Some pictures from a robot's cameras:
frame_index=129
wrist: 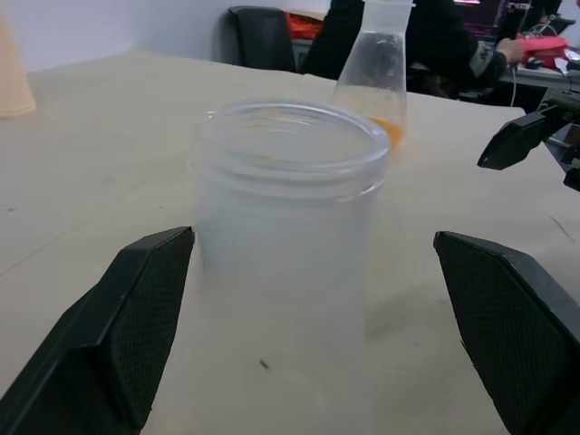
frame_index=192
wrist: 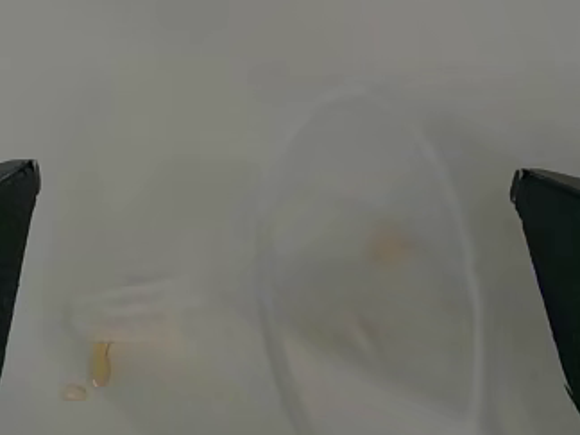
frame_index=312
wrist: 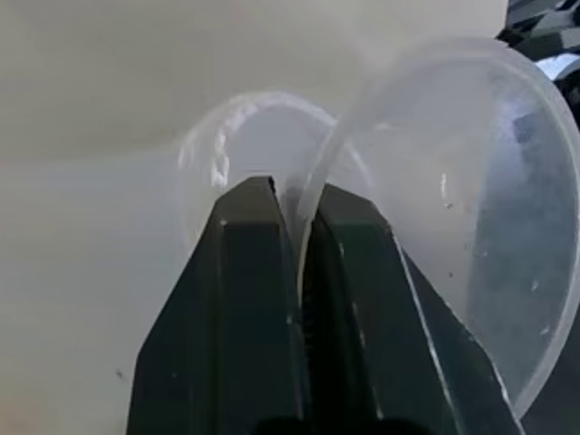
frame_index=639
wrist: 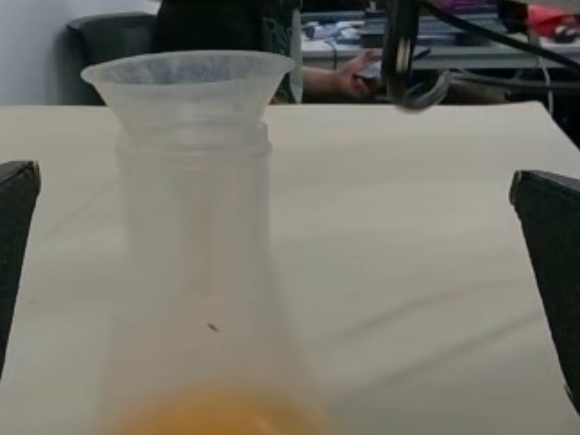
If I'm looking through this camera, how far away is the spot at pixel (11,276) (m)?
0.086

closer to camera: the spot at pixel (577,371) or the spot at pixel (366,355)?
spot at pixel (577,371)

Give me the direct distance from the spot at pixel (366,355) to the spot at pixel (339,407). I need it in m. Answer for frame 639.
0.045

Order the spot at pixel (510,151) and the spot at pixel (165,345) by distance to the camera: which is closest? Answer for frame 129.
spot at pixel (165,345)

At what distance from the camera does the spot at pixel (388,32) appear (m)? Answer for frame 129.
0.298

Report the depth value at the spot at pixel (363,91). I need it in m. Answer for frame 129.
0.317

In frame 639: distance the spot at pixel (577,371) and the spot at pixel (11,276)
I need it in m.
0.069

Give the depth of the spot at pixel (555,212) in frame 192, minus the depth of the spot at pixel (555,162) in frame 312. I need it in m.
-0.036

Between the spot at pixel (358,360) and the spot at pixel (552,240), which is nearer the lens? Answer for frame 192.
spot at pixel (552,240)

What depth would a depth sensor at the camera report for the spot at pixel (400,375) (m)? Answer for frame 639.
0.310

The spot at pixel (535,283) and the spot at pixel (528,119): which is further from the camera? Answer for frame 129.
spot at pixel (528,119)

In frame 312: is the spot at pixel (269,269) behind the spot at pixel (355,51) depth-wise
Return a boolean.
False

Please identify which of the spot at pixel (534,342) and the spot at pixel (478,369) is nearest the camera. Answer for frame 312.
spot at pixel (478,369)

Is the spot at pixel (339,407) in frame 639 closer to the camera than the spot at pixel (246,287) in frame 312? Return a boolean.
False

